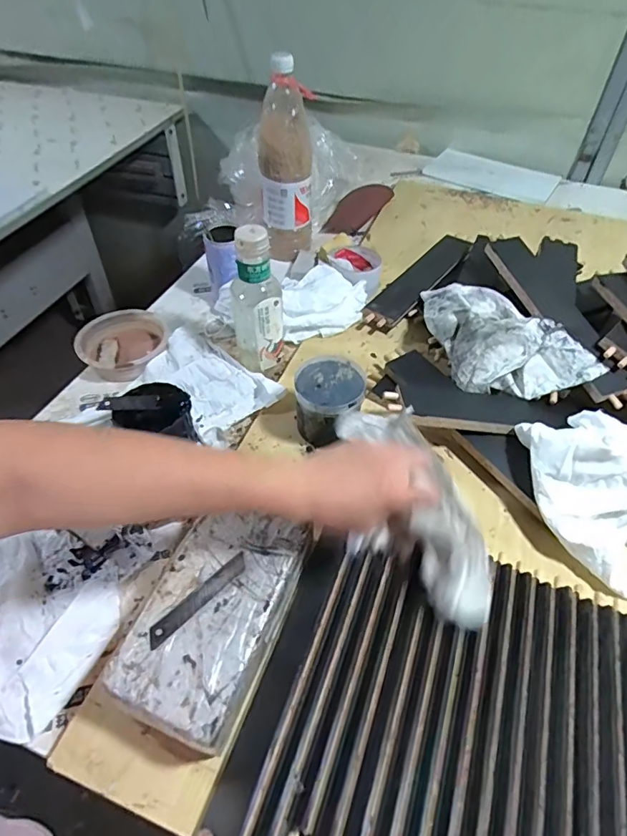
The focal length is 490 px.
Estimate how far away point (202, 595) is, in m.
0.41
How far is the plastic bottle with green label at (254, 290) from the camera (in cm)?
63.7
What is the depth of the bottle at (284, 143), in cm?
80.5
